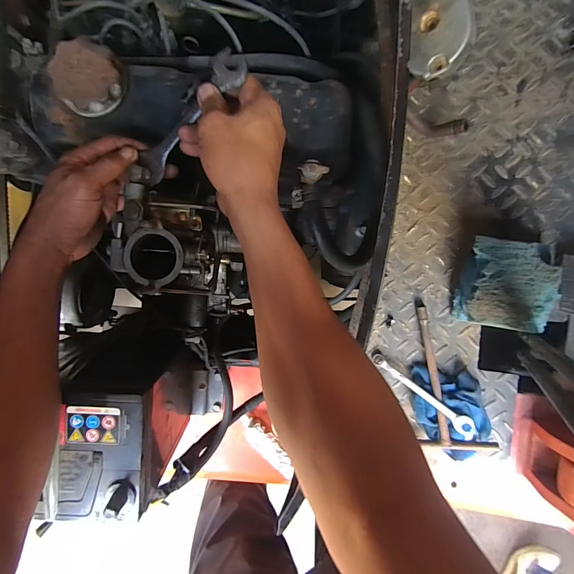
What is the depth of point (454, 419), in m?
0.485
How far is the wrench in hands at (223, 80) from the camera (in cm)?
31.4
